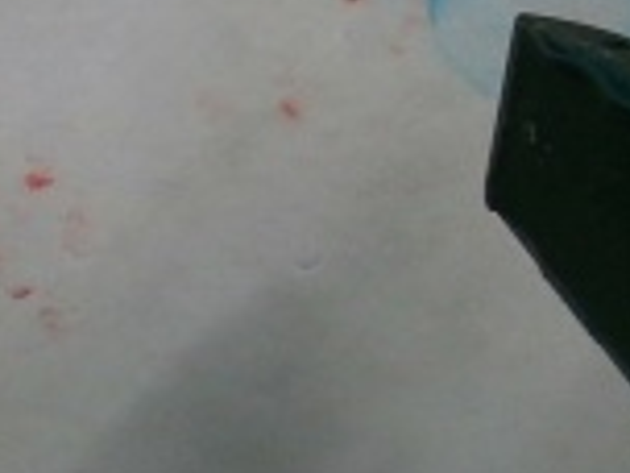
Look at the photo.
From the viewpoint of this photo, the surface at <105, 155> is 15 centimeters away.
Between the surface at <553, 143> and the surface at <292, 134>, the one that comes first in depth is the surface at <553, 143>.
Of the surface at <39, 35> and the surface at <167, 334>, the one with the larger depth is the surface at <39, 35>.
